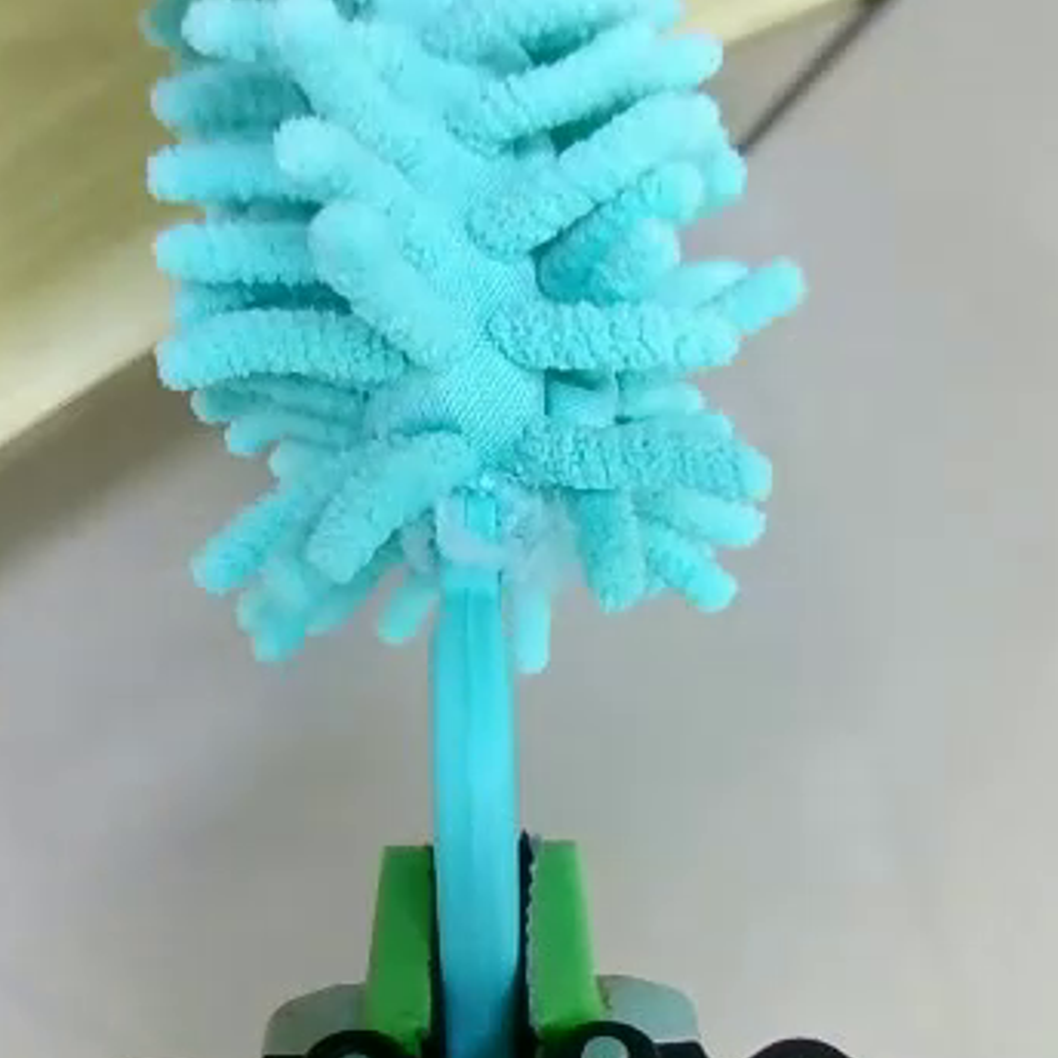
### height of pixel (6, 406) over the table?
0.0 centimetres

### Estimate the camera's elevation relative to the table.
19.3 centimetres

